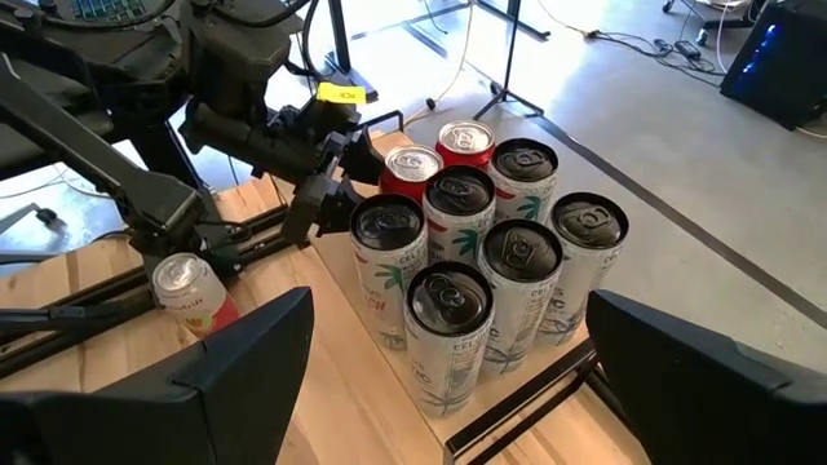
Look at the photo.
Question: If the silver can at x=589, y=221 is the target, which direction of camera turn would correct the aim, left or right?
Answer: right

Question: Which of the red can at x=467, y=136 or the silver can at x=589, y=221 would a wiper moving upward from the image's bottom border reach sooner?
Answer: the silver can

